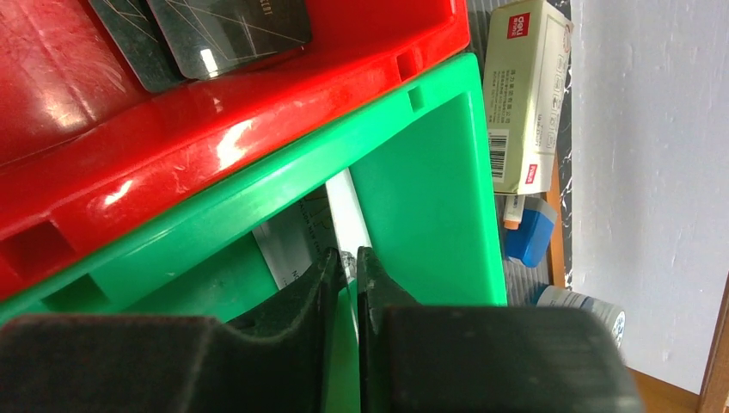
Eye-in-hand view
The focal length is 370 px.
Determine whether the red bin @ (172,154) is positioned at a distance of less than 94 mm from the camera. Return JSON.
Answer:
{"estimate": true}
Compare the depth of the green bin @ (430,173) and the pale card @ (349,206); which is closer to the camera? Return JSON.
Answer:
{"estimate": "green bin"}
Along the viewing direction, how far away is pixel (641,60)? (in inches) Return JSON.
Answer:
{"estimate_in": 14}
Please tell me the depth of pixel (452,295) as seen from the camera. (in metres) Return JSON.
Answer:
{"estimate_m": 0.18}
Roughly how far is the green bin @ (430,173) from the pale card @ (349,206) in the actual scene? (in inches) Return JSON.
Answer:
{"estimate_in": 2}
